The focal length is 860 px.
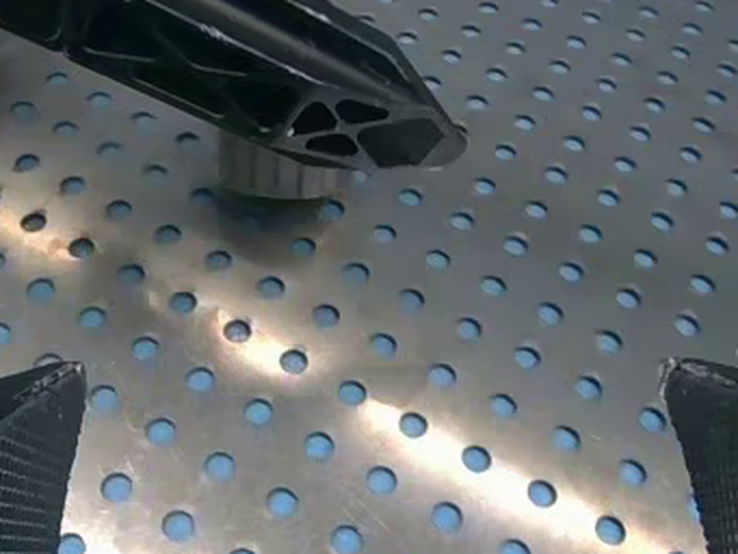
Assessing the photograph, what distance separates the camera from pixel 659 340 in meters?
0.24

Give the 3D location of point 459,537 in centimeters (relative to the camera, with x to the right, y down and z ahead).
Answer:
(2.0, 5.8, 19.4)

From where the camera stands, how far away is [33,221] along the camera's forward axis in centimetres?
21.9

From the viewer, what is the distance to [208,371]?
20.6 centimetres

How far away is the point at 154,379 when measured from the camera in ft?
0.66

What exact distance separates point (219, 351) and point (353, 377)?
1.33 inches

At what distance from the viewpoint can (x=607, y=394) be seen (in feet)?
0.74

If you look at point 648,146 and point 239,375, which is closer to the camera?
point 239,375

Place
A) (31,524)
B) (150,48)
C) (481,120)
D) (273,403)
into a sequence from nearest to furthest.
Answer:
(31,524), (150,48), (273,403), (481,120)

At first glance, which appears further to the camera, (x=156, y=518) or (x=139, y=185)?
(x=139, y=185)

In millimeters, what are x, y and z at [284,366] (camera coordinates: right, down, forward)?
(-22, 22, 213)

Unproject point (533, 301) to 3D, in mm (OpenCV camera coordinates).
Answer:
(44, 7, 239)

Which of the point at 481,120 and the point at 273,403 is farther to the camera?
the point at 481,120

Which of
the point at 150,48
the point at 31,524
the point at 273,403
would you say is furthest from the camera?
the point at 273,403

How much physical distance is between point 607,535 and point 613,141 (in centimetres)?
13.5

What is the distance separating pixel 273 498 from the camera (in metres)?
0.19

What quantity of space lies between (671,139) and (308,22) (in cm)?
16.5

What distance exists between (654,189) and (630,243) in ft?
0.09

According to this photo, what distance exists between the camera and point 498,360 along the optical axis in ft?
0.74

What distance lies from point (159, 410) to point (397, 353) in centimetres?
6.2

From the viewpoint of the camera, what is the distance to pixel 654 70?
0.32 metres

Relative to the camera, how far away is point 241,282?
0.22 m

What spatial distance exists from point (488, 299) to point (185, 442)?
0.09 meters
